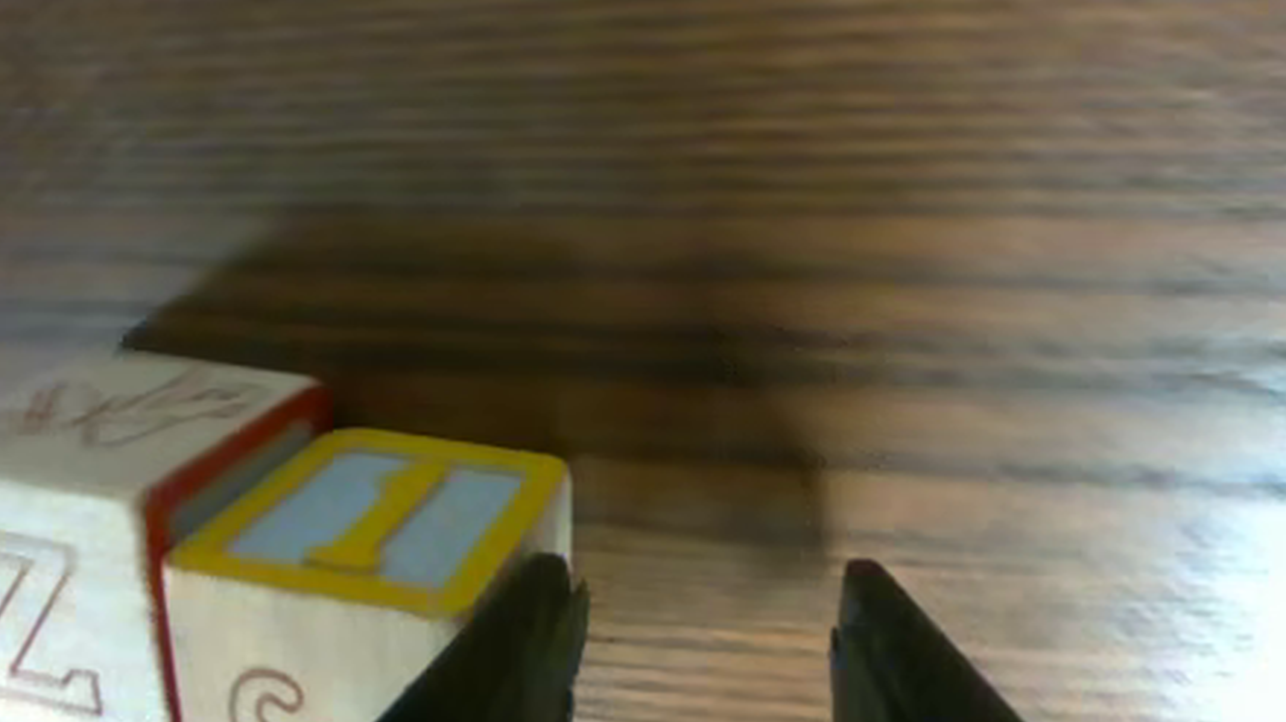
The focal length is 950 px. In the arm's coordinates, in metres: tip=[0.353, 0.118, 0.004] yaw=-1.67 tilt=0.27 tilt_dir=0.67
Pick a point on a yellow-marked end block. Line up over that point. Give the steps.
Yellow-marked end block: at (328, 583)
Where the gripper would land: (719, 539)
Error right in the picture ≈ -0.030 m
Error up in the picture ≈ 0.008 m (as if seen from straight overhead; perspective puts the point's pixel below the landing spot)
Picture right, in the arm's axes = (cos(yaw), sin(yaw)) = (cos(-1.67), sin(-1.67)) = (-0.099, -0.995)
Picture up, in the arm's axes = (-sin(yaw), cos(yaw)) = (0.995, -0.099)
Move = error right · picture right + error up · picture up = -0.030 · (-0.099, -0.995) + 0.008 · (0.995, -0.099) = (0.011, 0.029) m
New position = tip + move = (0.353, 0.118) + (0.011, 0.029) = (0.364, 0.147) m
Length of the move = √(0.011² + 0.029²) = 0.031 m
Lined up before moving (within 0.02 m)? 0.031 ≥ 0.02, so no
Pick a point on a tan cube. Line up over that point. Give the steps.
Tan cube: at (36, 498)
Where the gripper would land: (719, 539)
Error right in the picture ≈ -0.059 m
Error up in the picture ≈ 0.014 m
Picture right, in the arm's axes = (cos(yaw), sin(yaw)) = (cos(-1.67), sin(-1.67)) = (-0.099, -0.995)
Picture up, in the arm's axes = (-sin(yaw), cos(yaw)) = (0.995, -0.099)
Move = error right · picture right + error up · picture up = -0.059 · (-0.099, -0.995) + 0.014 · (0.995, -0.099) = (0.020, 0.057) m
New position = tip + move = (0.353, 0.118) + (0.020, 0.057) = (0.373, 0.175) m
Length of the move = √(0.020² + 0.057²) = 0.060 m
Lined up before moving (within 0.02 m)? 0.060 ≥ 0.02, so no
